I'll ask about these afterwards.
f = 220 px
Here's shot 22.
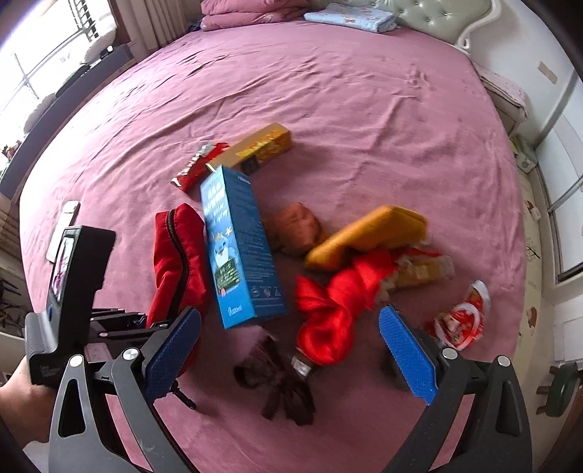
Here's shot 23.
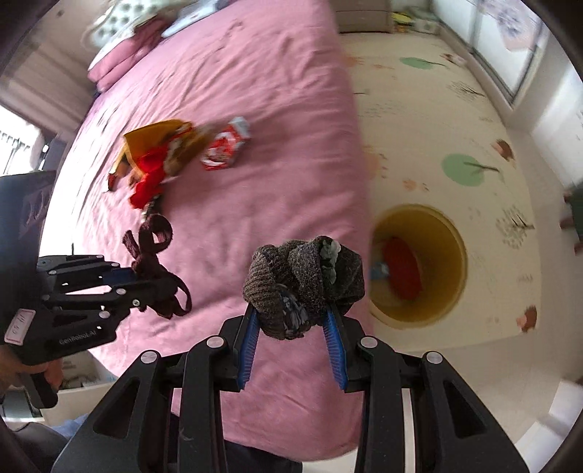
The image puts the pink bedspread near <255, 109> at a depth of 33.7 centimeters.
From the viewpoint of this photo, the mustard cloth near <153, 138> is 30.4 centimeters away.
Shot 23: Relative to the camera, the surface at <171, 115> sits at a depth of 42.2 centimeters.
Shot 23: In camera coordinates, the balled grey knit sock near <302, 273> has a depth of 10.7 centimeters.
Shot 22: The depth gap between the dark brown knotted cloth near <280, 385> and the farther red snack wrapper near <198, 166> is 13.2 centimeters.
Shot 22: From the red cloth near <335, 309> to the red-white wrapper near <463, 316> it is 15.7 centimeters.
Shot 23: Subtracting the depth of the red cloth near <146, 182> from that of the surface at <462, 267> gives 9.7 centimeters.
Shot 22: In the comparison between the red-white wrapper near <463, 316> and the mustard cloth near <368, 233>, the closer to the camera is the mustard cloth.
